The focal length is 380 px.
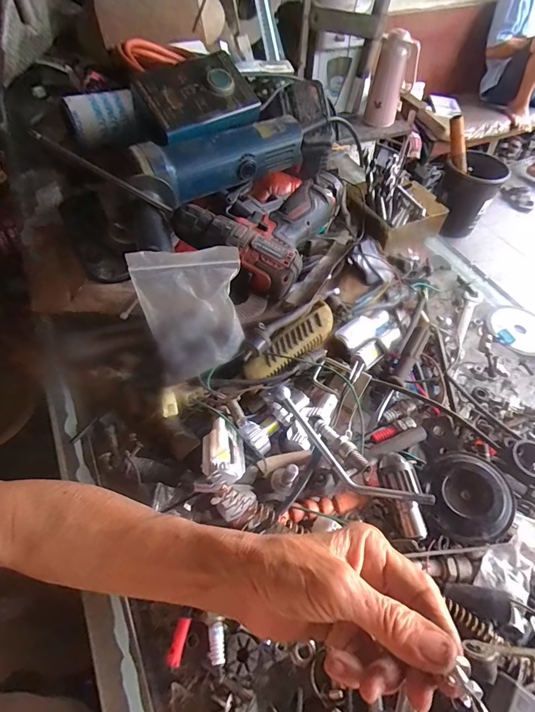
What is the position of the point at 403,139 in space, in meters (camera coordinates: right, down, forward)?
(0.684, -1.091, 1.898)

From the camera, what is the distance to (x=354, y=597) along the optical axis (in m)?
0.192

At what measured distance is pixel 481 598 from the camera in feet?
0.858

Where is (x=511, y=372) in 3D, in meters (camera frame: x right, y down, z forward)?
(0.266, 0.018, 0.410)

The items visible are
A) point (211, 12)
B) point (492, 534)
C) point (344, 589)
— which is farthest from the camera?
point (211, 12)

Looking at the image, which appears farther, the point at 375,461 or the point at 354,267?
the point at 354,267

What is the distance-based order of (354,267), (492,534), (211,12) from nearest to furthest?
(492,534), (354,267), (211,12)

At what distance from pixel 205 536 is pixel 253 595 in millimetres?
48

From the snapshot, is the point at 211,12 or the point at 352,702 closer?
the point at 352,702

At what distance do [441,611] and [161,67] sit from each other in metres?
0.624

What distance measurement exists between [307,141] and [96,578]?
0.544 m

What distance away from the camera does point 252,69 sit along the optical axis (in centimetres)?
55.0

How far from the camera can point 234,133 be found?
46.3 centimetres

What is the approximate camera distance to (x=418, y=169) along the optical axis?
212.9 centimetres

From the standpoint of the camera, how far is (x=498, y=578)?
0.919ft

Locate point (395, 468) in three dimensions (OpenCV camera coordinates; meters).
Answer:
(0.104, 0.091, 0.306)

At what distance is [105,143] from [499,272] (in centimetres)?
202.1

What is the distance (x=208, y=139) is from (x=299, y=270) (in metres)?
0.212

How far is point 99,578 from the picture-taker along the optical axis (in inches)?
10.07

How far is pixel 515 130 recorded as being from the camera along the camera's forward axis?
7.274 feet

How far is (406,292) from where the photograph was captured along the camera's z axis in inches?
17.86

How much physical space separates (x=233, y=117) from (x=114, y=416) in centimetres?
38.5

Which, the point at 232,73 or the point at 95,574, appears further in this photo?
the point at 232,73
